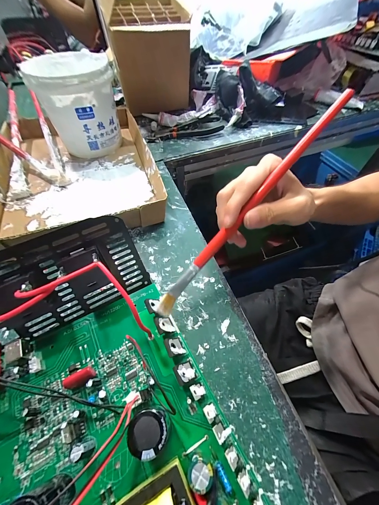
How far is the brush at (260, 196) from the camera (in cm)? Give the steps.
Opposite edges: (349, 88), (158, 315)
True size across the view: about 27.2 cm
Apparent size = sqrt((349 - 158)^2 + (315 - 88)^2) = 297 px
Focal length: about 200 px
Distance from the camera = focal length * true size / apparent size = 200 * 27.2 / 297 = 18.3 cm
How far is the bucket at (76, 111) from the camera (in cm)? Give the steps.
Opposite edges: (85, 49), (85, 159)
True size across the view: about 18.7 cm
Apparent size = 159 - 49 = 110 px
Distance from the camera = focal length * true size / apparent size = 200 * 18.7 / 110 = 34.0 cm
